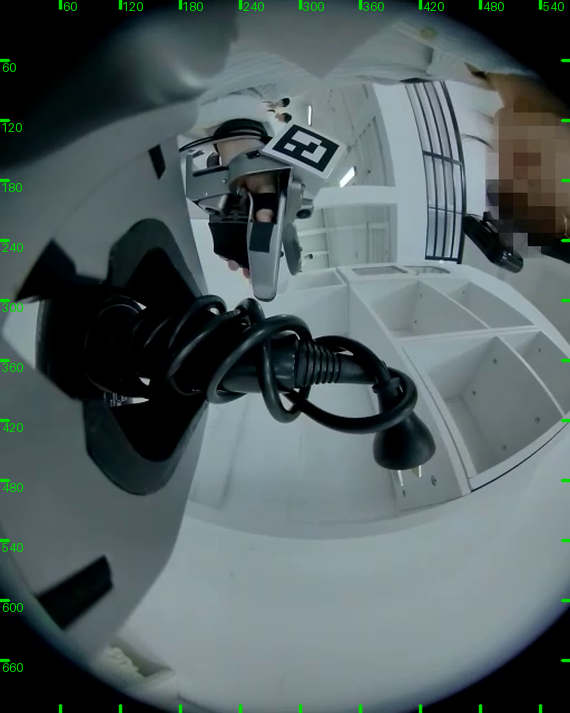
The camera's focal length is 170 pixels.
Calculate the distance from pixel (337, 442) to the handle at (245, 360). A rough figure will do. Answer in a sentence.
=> The distance from pixel (337, 442) to the handle at (245, 360) is 430 millimetres.
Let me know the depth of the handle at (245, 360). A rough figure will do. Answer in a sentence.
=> In camera coordinates, the handle at (245, 360) has a depth of 89 millimetres.
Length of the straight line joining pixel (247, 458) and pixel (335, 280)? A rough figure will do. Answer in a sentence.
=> The Euclidean distance from pixel (247, 458) to pixel (335, 280) measures 812 millimetres.
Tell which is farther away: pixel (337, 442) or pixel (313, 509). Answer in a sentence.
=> Checking pixel (337, 442) against pixel (313, 509), the farther from the camera turns out to be pixel (337, 442).
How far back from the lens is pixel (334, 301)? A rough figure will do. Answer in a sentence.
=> The scene depth at pixel (334, 301) is 662 millimetres.
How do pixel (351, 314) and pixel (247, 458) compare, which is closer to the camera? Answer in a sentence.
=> Comparing how far pixel (351, 314) and pixel (247, 458) are from the camera, the nearer is pixel (247, 458).
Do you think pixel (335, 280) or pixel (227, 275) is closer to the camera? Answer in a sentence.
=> Looking at pixel (335, 280) and pixel (227, 275), the camera sits closer to pixel (227, 275).
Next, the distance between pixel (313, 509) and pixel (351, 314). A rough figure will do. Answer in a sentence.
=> The segment joining pixel (313, 509) and pixel (351, 314) has a length of 657 millimetres.
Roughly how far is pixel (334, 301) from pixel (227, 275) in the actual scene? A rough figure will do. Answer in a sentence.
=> Pixel (227, 275) lies at a distance from pixel (334, 301) of about 463 millimetres.
